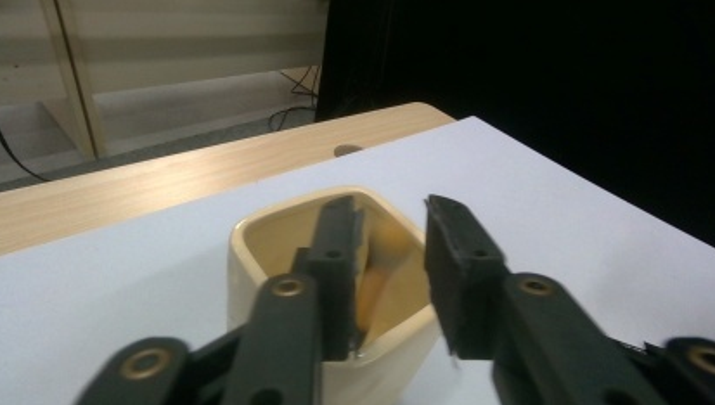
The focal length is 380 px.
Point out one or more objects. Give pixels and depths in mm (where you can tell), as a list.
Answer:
- cup (248,257): 143 mm
- brown stick (374,296)

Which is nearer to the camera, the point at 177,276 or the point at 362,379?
the point at 362,379

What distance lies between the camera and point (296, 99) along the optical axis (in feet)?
6.66

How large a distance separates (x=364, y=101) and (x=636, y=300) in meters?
1.32

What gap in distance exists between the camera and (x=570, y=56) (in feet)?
3.04

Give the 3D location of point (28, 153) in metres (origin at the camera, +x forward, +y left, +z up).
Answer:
(1.226, 1.087, 0.163)

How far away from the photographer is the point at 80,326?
216mm

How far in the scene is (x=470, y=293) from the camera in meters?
0.08

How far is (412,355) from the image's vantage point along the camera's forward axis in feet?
0.51

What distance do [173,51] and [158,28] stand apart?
86 millimetres

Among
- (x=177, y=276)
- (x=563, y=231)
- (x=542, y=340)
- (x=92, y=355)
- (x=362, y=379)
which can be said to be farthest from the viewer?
(x=563, y=231)

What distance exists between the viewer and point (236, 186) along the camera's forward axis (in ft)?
1.23

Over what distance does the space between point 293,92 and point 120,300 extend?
1912mm

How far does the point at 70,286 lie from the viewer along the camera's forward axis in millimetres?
233

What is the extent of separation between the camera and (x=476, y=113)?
3.890ft

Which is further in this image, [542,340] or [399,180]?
[399,180]

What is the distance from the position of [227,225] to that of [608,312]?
33.2 centimetres

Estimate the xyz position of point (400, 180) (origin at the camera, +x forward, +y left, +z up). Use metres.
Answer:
(0.412, -0.047, 0.024)
